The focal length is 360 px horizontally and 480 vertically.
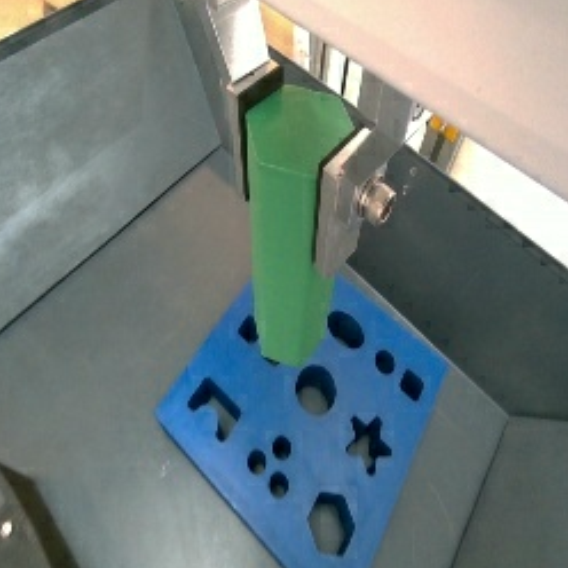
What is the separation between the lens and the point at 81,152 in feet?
1.594

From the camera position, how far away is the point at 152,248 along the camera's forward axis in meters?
0.510

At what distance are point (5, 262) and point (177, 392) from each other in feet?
0.893

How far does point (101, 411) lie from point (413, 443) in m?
0.348

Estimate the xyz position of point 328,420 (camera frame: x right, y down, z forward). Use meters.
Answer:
(0.046, 0.106, 0.370)

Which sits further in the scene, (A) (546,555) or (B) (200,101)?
(B) (200,101)

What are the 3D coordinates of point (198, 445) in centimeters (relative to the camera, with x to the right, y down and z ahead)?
(-8.5, 12.1, 35.3)

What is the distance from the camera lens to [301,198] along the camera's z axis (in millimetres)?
118

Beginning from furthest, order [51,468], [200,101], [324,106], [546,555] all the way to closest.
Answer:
[200,101] > [51,468] > [546,555] > [324,106]

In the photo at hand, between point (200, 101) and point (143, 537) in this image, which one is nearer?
point (143, 537)

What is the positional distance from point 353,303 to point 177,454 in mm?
241

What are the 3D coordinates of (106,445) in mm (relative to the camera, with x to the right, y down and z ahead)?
(-200, 136, 396)

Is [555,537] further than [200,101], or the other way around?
[200,101]

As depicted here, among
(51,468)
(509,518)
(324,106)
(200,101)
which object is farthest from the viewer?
(200,101)

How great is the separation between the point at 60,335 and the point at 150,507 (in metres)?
0.206

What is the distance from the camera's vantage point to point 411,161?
40.2cm

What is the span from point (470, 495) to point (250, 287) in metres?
0.303

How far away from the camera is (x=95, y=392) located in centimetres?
41.9

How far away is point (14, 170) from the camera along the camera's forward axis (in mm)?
445

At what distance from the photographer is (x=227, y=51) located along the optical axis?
4.76 inches

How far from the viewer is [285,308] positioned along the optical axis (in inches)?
6.12

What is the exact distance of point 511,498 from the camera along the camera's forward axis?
1.208 feet

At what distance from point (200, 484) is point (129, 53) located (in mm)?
459
